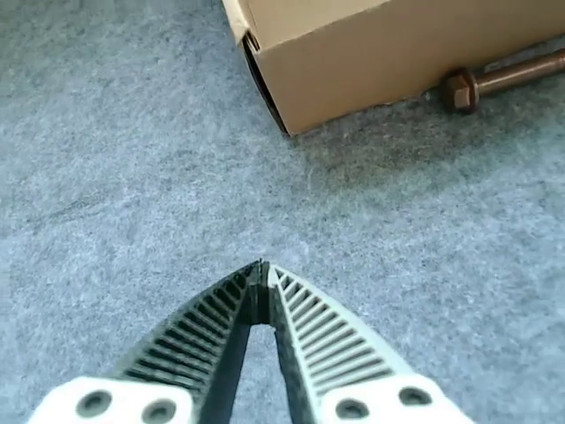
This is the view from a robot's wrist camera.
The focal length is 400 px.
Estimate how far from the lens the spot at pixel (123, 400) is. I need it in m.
0.071 m

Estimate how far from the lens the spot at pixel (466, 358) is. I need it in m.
0.144 m

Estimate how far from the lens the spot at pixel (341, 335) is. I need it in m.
0.094 m

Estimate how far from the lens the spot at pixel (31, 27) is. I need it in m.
0.287 m

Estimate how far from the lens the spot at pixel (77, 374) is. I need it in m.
0.179 m

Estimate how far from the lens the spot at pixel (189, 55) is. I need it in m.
0.234 m

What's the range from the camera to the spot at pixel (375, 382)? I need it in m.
0.077 m

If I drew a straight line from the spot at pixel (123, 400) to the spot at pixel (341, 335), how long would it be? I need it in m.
0.048 m

